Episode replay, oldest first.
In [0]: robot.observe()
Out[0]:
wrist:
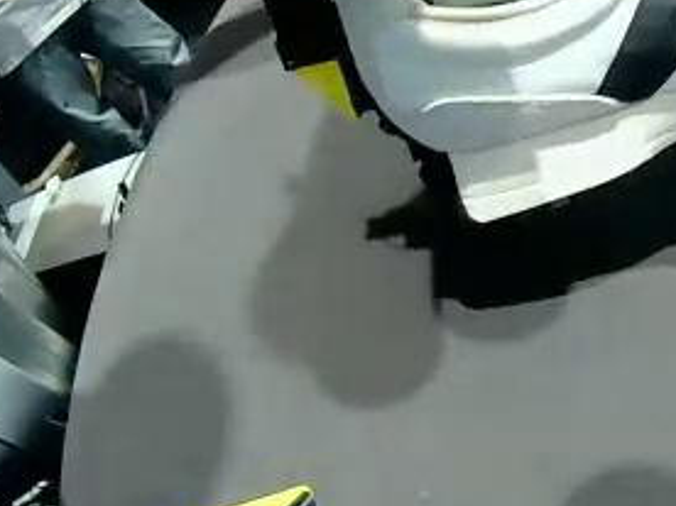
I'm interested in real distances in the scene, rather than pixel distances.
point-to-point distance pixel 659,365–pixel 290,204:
25.3cm
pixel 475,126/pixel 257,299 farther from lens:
Pixel 257,299
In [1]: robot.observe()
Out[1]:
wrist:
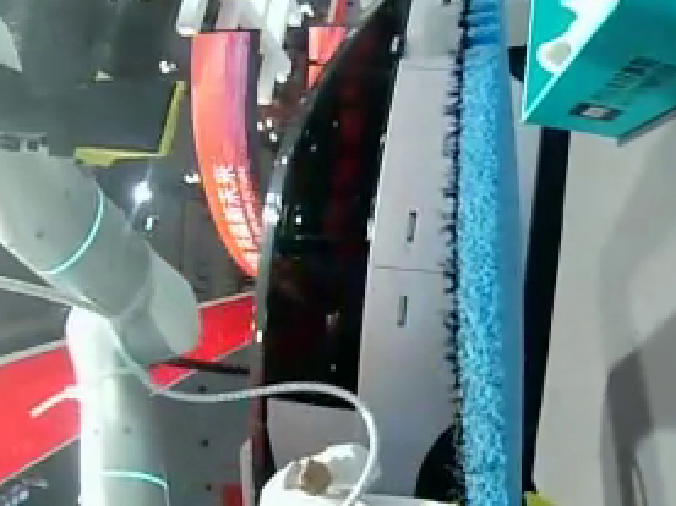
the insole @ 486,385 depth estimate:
5.5cm
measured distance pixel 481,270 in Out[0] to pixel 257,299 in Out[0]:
13.6cm
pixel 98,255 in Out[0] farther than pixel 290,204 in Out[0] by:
41.7cm
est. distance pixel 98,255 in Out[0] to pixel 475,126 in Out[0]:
74.1cm
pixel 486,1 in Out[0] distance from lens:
18.2cm
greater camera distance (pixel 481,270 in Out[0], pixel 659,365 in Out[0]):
Pixel 481,270 in Out[0]
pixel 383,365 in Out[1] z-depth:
264.8cm
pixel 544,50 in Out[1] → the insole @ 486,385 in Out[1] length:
61.7cm
